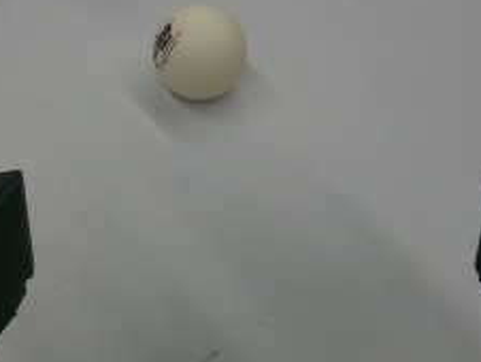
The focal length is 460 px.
Measured across, the small white ball comes to 3.7 cm.
The small white ball has a depth from the camera of 17.8 cm.
